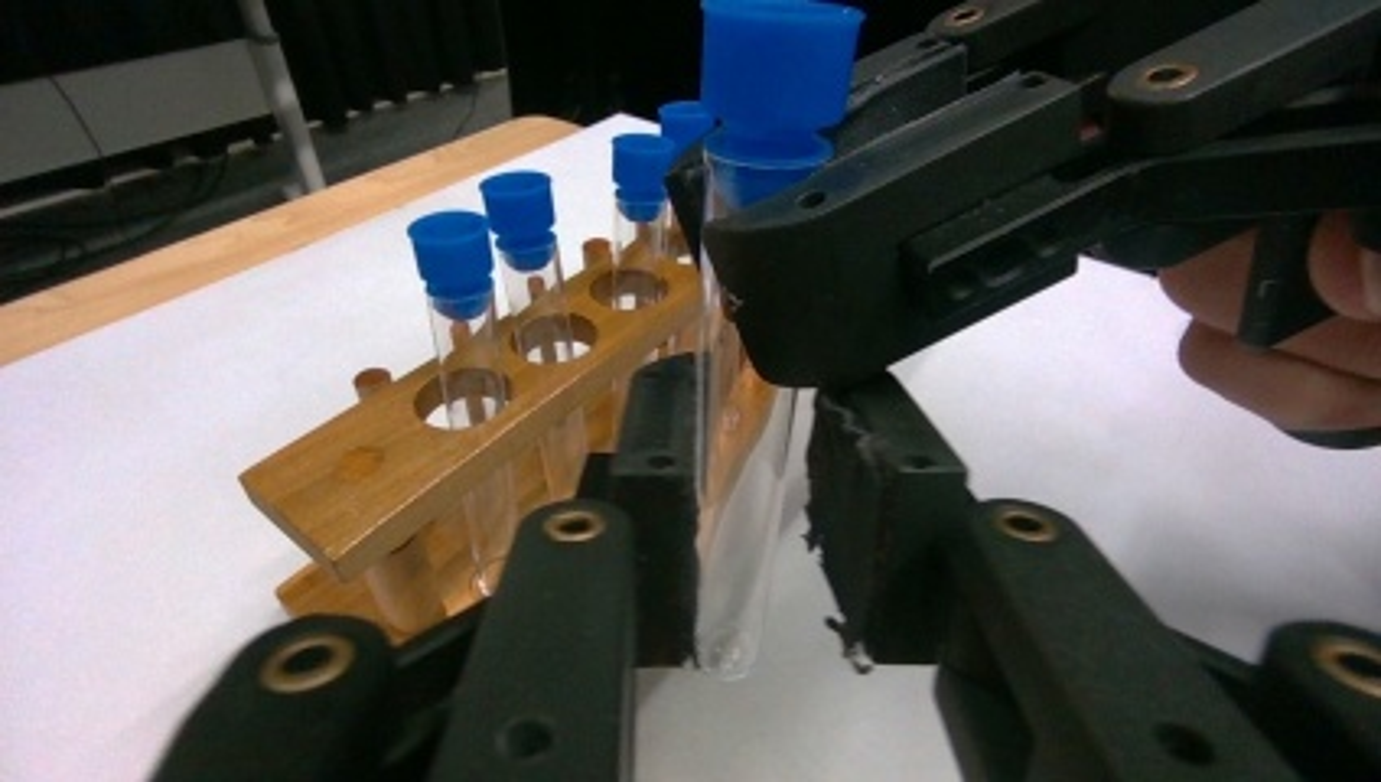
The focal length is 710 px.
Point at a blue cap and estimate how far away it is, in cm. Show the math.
Pixel: (646, 154)
Opposite edges: (643, 135), (643, 219)
Apparent size = 219 - 135 = 84 px
Physical size: about 2.1 cm
Distance = focal length * physical size / apparent size = 710 * 2.1 / 84 = 17.8 cm
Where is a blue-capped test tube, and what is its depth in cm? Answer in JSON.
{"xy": [780, 43], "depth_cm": 6.1}
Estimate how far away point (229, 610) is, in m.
0.216
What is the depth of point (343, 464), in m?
0.148
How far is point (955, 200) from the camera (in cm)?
7.4
